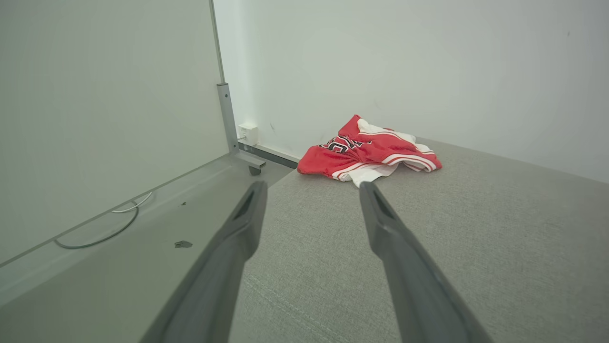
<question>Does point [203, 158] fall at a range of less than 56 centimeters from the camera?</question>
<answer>no</answer>
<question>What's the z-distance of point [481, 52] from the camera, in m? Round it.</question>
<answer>0.54 meters</answer>
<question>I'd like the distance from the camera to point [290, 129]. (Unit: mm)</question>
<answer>974 millimeters</answer>
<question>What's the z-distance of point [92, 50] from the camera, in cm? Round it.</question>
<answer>57 centimeters</answer>
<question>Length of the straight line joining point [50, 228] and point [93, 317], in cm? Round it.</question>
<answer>28 centimeters</answer>
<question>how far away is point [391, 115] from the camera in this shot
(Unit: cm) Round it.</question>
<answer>72 centimeters</answer>
